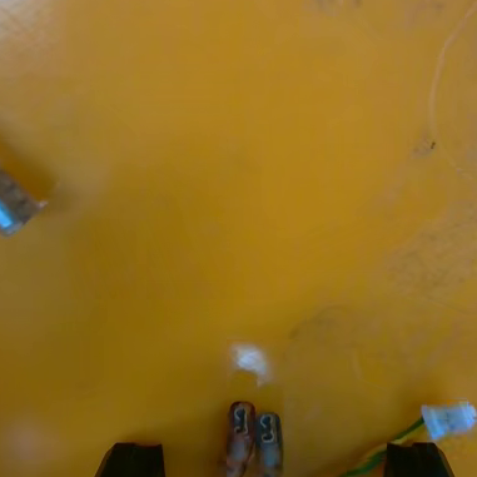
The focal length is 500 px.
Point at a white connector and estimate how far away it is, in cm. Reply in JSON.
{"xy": [437, 423], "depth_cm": 9.6}
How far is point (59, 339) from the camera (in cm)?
8.6
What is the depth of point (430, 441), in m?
0.100
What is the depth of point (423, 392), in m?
0.094
